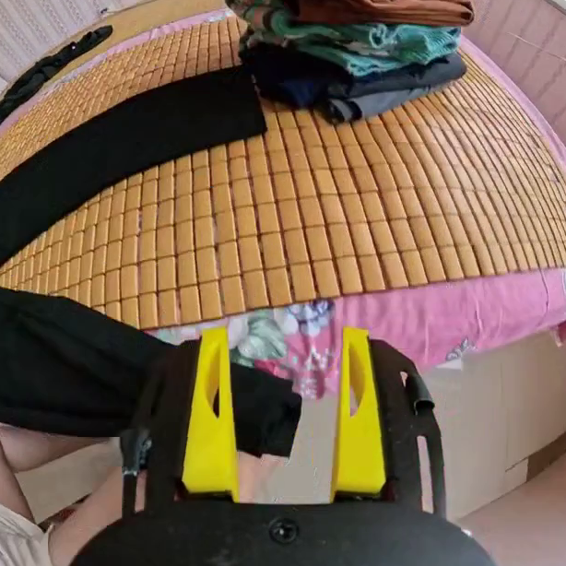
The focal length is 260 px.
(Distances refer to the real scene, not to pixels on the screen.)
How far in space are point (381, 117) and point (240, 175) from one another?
248 millimetres

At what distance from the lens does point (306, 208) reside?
0.319m

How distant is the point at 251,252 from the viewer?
30.6cm

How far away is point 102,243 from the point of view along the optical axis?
326mm

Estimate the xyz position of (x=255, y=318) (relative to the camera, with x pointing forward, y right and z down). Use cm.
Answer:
(28.8, -3.1, 4.0)

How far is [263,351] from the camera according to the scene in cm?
27.7

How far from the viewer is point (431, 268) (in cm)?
28.8

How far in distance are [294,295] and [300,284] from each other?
15 millimetres

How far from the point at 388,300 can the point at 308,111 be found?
0.317 m

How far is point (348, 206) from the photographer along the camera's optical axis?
1.046 feet

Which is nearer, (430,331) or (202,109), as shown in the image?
(430,331)

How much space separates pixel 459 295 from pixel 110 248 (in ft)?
1.536

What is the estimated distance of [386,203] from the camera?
31.7 cm

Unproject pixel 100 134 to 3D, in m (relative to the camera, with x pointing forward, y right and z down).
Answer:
(0.388, -0.344, -0.301)

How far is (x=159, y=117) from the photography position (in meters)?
0.382

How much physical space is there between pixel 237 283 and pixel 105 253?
20.8 cm

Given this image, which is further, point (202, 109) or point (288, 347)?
point (202, 109)

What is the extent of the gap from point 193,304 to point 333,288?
0.162 meters

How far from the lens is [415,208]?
1.024 ft

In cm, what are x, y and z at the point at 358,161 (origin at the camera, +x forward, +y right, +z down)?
(33.9, 10.3, -17.1)
